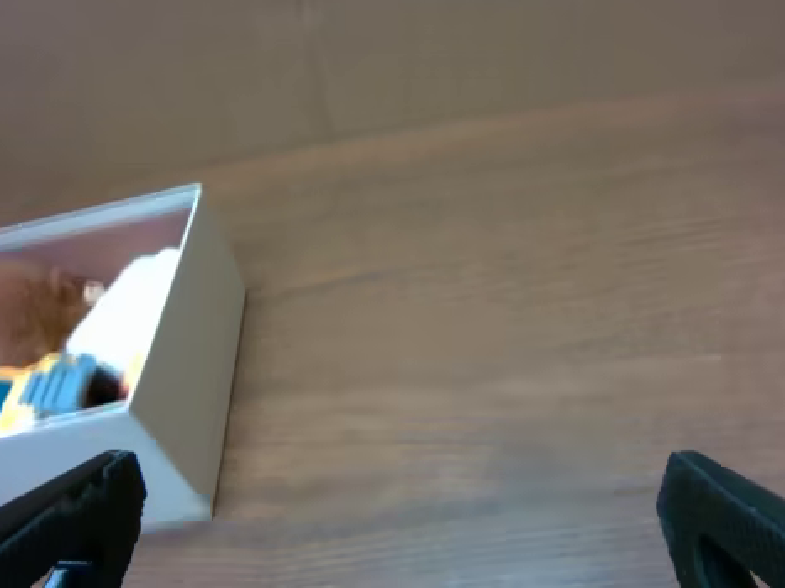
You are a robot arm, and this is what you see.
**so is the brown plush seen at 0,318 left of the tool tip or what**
yes

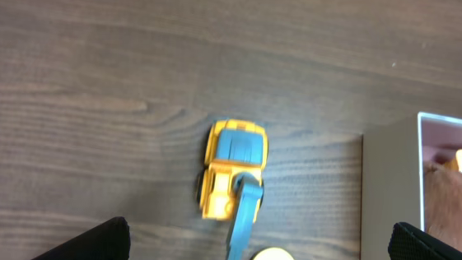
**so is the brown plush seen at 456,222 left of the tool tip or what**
no

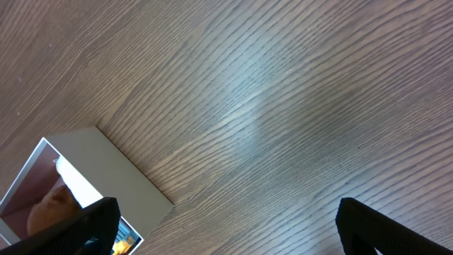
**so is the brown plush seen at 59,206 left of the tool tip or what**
yes

